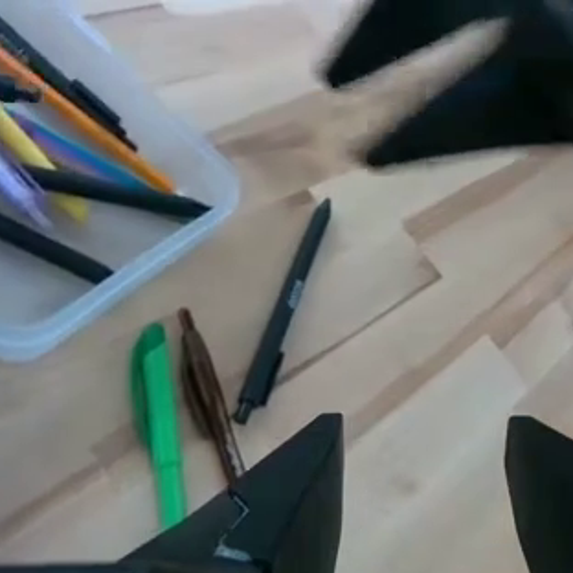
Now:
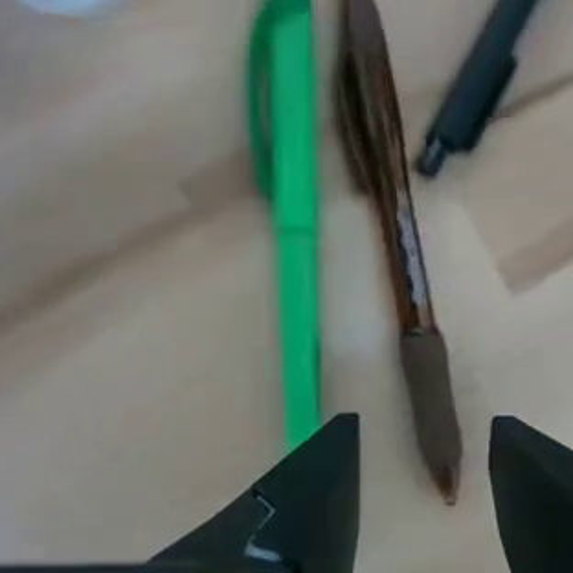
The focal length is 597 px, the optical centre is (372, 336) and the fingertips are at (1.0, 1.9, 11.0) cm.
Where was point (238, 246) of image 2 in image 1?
[130, 481]
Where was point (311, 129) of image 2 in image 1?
[170, 405]
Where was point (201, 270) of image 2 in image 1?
[107, 499]
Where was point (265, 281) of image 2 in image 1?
[149, 500]
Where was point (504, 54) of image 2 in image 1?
[275, 351]
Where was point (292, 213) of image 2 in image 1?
[164, 454]
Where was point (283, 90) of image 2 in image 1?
[154, 387]
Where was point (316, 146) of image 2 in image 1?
[175, 413]
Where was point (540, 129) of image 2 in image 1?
[302, 388]
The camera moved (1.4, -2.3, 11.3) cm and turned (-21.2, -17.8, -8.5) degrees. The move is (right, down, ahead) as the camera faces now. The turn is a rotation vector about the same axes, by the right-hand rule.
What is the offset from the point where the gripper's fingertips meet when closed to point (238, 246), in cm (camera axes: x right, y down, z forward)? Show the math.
In image 1: (130, 481)
Lens distortion: small
Without the rotation = (130, 481) rotated by (21.2, 17.8, 8.5) degrees = (329, 233)
Disparity in x = 329 - 238 = 91 px
Pixels from centre = 329 - 372 = -43 px
Depth = (focal length * move right - pixels from centre * move ahead) / disparity = (597 * 1.4 - (-43) * 11.3) / 91 = (835.8 - (-485.9)) / 91 = 1321.7 / 91 = 14.5 cm
Right of the camera = (x - centre x) * depth / focal length = (238 - 372) * 14.5 / 597 = -3.3 cm
Down from the camera = (y - centre y) * depth / focal length = (246 - 336) * 14.5 / 597 = -2.2 cm
Offset = (right, down, depth) - fingertips = (-3.3, -2.2, 14.5) - (1.0, 1.9, 11.0) = (-4.3, -4.1, 3.5) cm
If I closed now, would that point be between the fingertips? no
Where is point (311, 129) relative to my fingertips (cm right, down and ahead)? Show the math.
In image 1: (170, 405)
Lens distortion: small
Without the rotation = (170, 405) rotated by (21.2, 17.8, 8.5) degrees = (370, 165)
Disparity in x = 370 - 311 = 59 px
Pixels from centre = 370 - 372 = -2 px
Depth = (focal length * move right - pixels from centre * move ahead) / disparity = (597 * 1.4 - (-2) * 11.3) / 59 = (835.8 - (-22.6)) / 59 = 858.4 / 59 = 14.5 cm
Right of the camera = (x - centre x) * depth / focal length = (311 - 372) * 14.5 / 597 = -1.5 cm
Down from the camera = (y - centre y) * depth / focal length = (129 - 336) * 14.5 / 597 = -5.0 cm
Offset = (right, down, depth) - fingertips = (-1.5, -5.0, 14.5) - (1.0, 1.9, 11.0) = (-2.5, -6.9, 3.5) cm
If I closed now, would that point be between the fingertips? no
